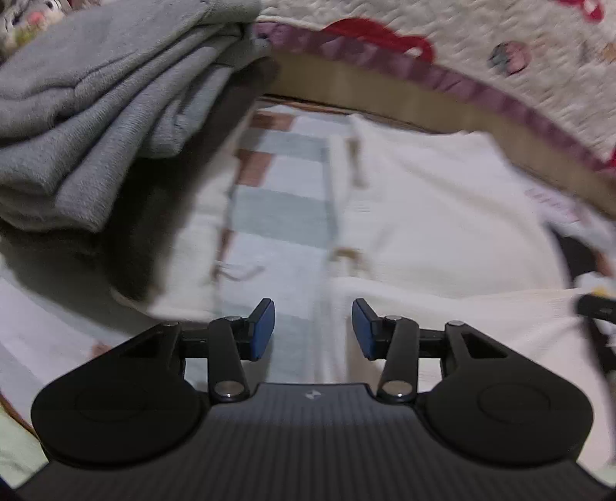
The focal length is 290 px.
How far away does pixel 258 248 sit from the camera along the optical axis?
254 mm

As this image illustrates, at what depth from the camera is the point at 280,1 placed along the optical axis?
310mm

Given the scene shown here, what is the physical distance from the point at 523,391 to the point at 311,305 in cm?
18.0

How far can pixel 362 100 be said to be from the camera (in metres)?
0.444

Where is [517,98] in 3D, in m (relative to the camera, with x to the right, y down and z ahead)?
(0.373, -0.271, 0.366)

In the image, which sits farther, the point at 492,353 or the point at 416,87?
the point at 416,87

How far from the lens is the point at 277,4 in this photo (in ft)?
1.027

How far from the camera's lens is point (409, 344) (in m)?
0.084

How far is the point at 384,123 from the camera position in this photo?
1.534 ft

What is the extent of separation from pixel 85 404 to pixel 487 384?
0.330ft

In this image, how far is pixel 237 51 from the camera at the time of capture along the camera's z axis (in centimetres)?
21.6

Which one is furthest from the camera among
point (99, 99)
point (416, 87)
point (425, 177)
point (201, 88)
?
point (416, 87)

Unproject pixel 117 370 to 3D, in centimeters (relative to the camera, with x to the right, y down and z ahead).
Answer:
(-5.2, 3.3, 6.0)

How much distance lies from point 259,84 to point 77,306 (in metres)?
0.285

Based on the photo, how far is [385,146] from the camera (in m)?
0.319

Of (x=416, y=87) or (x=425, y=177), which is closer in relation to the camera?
(x=425, y=177)

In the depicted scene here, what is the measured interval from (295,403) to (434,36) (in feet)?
1.672
